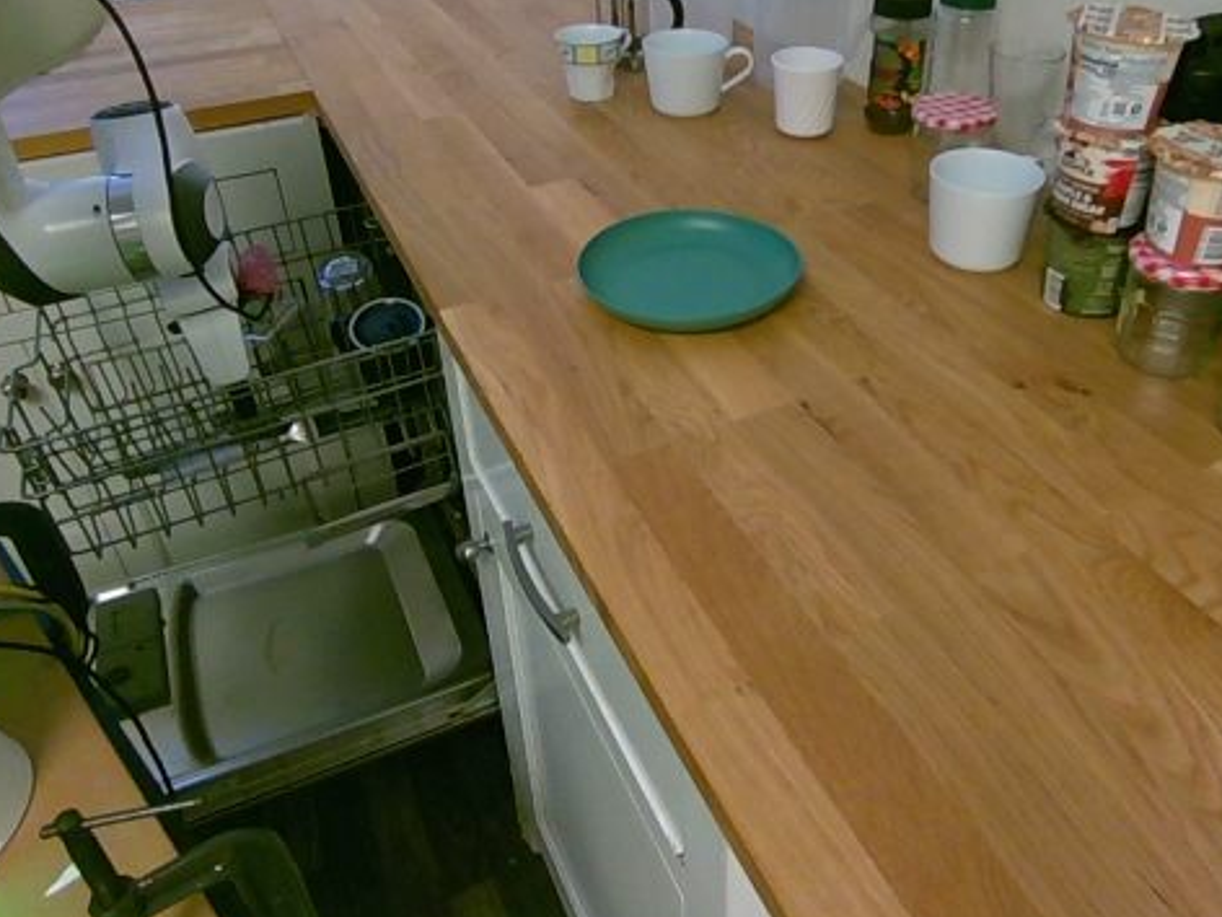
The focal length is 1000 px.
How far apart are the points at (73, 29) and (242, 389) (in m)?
0.46
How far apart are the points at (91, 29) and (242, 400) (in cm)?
46.9
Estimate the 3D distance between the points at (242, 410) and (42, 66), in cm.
46.3
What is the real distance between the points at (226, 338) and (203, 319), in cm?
2.6
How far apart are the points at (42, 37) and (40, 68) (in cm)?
3.0
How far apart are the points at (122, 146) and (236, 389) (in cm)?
29.8
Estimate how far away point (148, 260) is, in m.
0.85
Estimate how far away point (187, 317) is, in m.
0.93
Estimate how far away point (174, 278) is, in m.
0.93
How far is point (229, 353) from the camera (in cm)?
95.2
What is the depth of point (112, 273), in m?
0.84
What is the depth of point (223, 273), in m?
0.94
